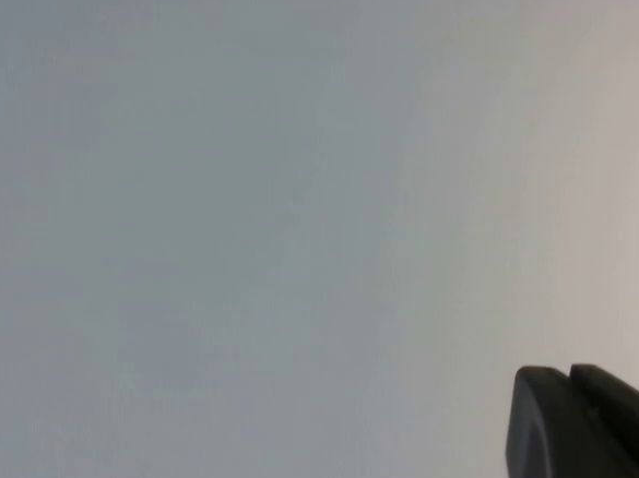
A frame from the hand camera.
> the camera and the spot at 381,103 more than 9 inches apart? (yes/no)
Yes.
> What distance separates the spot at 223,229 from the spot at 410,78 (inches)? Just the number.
5.9
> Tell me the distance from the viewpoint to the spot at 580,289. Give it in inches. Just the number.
17.2
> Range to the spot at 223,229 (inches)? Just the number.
15.9
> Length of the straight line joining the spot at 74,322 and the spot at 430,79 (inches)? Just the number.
10.5
